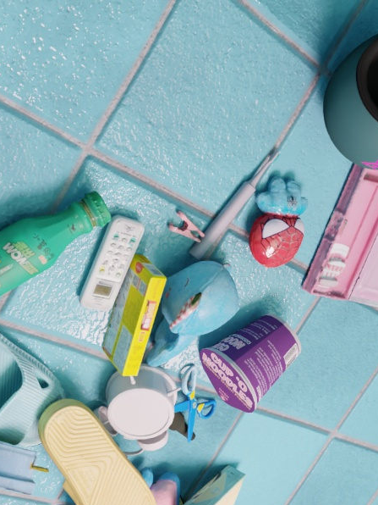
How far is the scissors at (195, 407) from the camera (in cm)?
122.1
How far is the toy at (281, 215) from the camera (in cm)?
112.5
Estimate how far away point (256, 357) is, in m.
1.145
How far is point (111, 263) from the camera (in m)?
1.022
